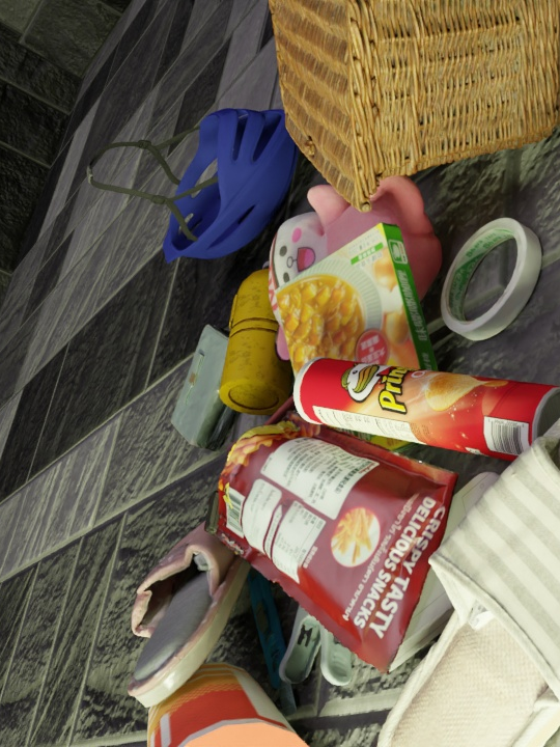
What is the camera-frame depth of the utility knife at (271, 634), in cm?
79.3
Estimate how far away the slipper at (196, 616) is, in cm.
80.8
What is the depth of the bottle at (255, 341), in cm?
97.8
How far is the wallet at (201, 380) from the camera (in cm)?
107.0
